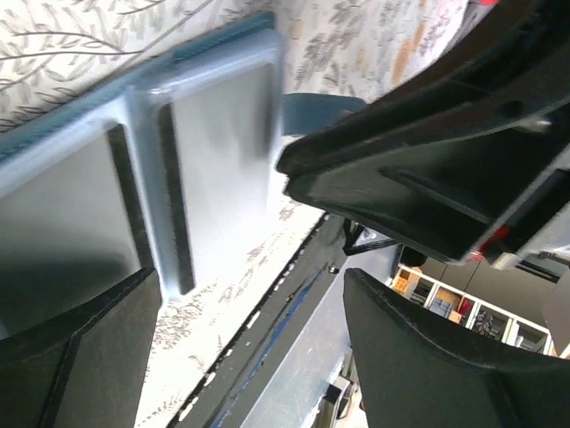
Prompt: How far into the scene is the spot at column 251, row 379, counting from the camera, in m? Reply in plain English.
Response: The spot at column 251, row 379 is at a depth of 0.339m.

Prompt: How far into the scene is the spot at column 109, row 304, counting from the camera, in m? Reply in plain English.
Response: The spot at column 109, row 304 is at a depth of 0.102m.

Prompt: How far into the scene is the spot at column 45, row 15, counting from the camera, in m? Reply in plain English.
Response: The spot at column 45, row 15 is at a depth of 0.096m.

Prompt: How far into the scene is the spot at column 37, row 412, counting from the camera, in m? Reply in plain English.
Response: The spot at column 37, row 412 is at a depth of 0.064m.

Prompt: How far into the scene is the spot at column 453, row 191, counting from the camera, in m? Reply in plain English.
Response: The spot at column 453, row 191 is at a depth of 0.168m.

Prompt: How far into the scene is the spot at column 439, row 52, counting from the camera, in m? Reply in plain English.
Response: The spot at column 439, row 52 is at a depth of 0.501m.

